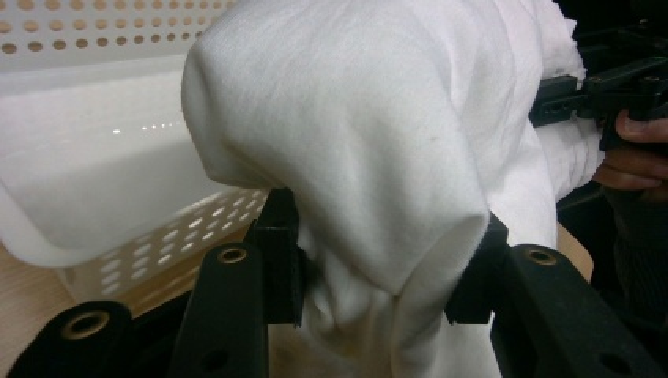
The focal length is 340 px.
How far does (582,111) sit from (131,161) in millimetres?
294

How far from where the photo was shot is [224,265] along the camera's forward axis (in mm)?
68

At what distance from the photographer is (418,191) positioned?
70 millimetres

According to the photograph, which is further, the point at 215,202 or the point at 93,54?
the point at 93,54

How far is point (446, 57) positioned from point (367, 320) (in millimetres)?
71

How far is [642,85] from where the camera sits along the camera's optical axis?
0.581 ft

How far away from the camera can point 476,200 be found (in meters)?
0.070

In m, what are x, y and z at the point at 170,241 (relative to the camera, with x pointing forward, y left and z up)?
(0.186, 0.089, -0.029)

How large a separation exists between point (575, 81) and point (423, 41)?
15.2 centimetres

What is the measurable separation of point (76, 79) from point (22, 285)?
169mm

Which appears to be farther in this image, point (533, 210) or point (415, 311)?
point (533, 210)

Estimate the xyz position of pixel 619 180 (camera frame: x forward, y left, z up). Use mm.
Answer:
(218, -186, 5)

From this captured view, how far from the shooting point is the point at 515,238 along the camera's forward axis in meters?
0.110

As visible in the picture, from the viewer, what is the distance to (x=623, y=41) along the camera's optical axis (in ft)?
0.670

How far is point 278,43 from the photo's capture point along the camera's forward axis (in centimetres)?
7.9

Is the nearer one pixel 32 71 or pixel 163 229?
pixel 163 229

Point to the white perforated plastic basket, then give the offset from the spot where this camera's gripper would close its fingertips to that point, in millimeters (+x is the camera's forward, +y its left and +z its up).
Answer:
[101, 30], offset (159, 196, 133)

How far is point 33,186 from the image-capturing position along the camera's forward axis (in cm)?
21.1
